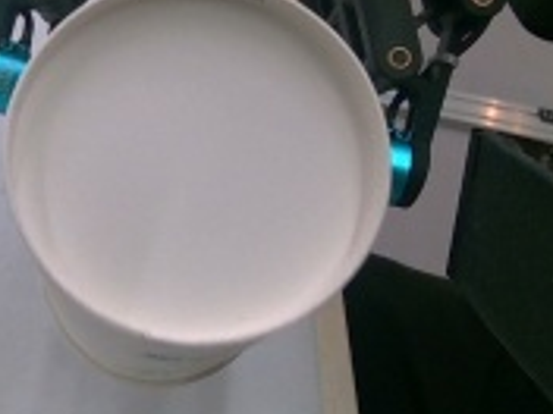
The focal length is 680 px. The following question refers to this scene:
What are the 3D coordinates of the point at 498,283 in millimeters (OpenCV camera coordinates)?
(29, 10, 101)

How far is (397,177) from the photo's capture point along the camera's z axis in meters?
0.149

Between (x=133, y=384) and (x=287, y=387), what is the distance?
4.8 centimetres

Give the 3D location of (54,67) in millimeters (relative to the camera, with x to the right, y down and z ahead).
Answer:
(-34, -22, 101)

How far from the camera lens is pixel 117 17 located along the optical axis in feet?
0.320

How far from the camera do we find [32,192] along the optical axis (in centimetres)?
9.9

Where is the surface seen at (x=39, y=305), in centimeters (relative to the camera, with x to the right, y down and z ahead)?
(-7.5, 3.2, 21.0)

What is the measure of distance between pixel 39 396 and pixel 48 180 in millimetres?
115

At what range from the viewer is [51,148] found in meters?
0.100

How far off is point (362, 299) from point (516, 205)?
0.267 meters

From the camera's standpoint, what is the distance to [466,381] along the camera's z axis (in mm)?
345

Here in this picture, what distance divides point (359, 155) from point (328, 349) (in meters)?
0.130

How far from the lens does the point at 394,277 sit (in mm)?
382

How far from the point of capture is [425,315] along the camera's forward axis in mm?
367

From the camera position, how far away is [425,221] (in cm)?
107.2

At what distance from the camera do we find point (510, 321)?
99mm
